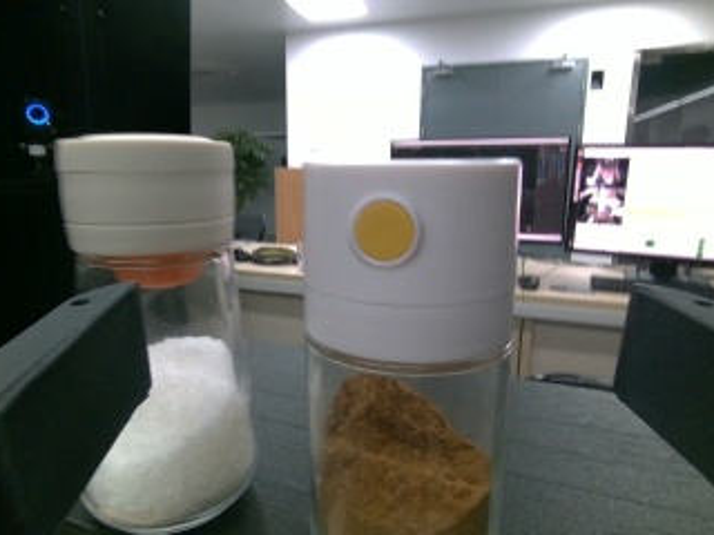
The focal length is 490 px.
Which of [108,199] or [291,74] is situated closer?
[108,199]

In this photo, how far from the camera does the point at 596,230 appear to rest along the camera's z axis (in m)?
1.60

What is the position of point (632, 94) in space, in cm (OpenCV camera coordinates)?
(163.8, -103.0, 294.2)

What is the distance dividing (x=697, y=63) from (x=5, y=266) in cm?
350.3

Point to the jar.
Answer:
(411, 344)

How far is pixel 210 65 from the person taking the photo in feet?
13.08

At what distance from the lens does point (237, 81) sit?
411.9cm

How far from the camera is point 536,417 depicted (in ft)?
0.89

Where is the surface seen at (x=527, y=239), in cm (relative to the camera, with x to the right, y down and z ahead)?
(58.1, -9.5, 168.2)

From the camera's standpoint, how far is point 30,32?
4.257 feet

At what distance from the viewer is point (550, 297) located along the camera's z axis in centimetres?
138.1

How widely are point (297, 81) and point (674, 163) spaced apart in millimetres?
2964

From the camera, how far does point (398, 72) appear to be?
3.44 metres

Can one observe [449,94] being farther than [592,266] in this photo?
Yes

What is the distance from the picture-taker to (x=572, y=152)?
5.200ft

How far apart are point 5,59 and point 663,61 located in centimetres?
325.2

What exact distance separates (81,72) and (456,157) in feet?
3.92
